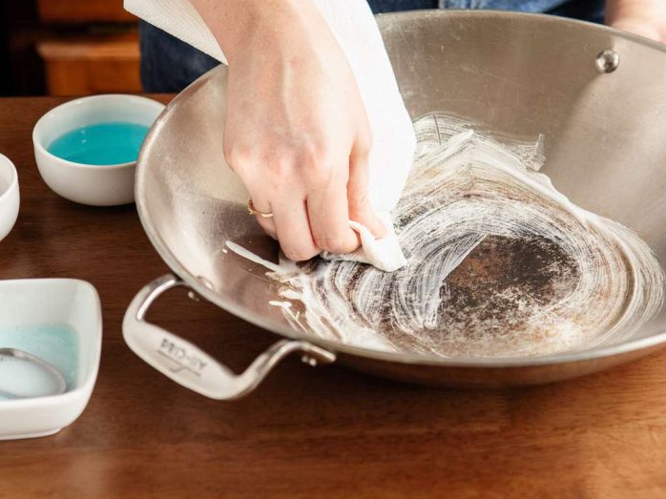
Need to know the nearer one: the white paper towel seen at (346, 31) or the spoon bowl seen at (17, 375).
The spoon bowl.
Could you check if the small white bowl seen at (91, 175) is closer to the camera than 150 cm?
Yes.
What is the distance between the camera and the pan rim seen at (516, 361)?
61.0 cm.
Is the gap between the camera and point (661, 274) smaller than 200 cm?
Yes.
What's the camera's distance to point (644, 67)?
83.1 cm.
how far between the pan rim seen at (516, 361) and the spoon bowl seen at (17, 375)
24.0 cm.
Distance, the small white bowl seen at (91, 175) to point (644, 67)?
31.7 cm.
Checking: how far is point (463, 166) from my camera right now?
84.8 cm.
